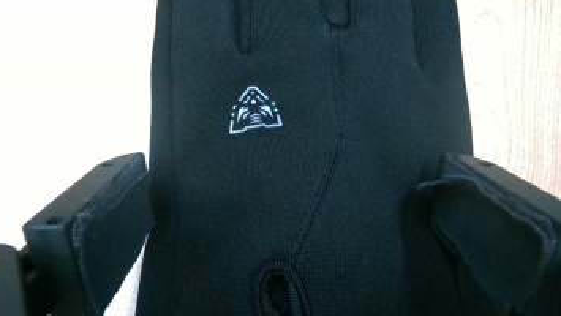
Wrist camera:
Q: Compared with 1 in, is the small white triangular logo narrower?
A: yes
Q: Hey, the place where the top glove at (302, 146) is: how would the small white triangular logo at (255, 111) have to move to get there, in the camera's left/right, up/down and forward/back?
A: right by 0.5 in, down by 0.4 in and back by 0.1 in
